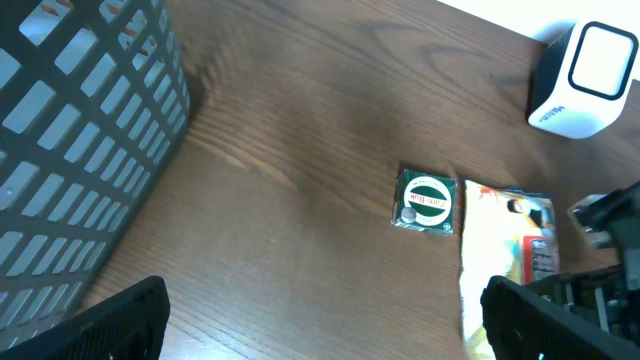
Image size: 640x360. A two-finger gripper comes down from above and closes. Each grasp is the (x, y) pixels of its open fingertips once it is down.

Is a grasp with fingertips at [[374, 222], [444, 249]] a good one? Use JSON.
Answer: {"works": false, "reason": "slips"}

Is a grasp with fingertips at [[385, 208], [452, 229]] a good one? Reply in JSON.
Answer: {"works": true}

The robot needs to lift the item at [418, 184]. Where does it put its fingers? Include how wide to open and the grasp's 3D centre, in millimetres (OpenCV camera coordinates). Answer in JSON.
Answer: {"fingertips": [[418, 169], [421, 241]], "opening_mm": 87, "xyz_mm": [115, 27, 383]}

